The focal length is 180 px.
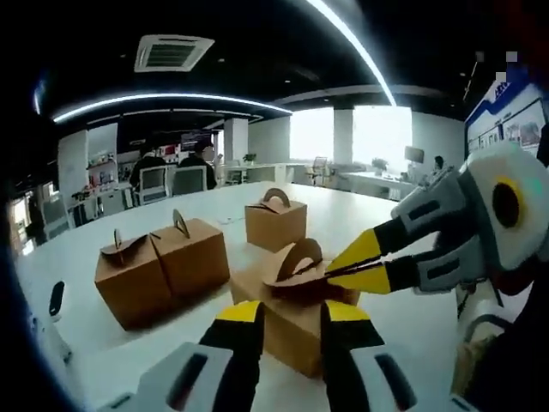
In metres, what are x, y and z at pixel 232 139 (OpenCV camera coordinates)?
(-1.755, -2.595, 5.135)

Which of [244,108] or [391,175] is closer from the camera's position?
[391,175]

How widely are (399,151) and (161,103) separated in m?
5.869

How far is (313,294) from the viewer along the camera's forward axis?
0.135 m

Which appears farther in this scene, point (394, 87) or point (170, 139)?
point (170, 139)

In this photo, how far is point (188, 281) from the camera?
0.688 ft

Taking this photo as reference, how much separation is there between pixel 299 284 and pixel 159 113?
17.875 ft

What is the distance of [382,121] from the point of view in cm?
347.7

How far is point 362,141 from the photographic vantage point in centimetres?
394.6

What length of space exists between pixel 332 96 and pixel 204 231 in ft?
15.847

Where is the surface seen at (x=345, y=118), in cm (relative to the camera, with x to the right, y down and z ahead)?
(147.1, -264.8, 397.9)

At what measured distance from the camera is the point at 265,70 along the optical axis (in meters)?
2.470

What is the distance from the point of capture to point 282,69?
8.106ft

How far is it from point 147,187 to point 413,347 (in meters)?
2.854

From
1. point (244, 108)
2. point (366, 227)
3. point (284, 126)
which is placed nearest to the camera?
point (366, 227)

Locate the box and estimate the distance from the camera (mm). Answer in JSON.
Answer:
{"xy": [297, 327], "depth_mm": 107}

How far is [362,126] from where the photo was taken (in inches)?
150.01

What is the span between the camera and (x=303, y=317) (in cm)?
11.3

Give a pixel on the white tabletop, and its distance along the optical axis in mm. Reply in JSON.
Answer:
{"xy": [403, 322], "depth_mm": 174}
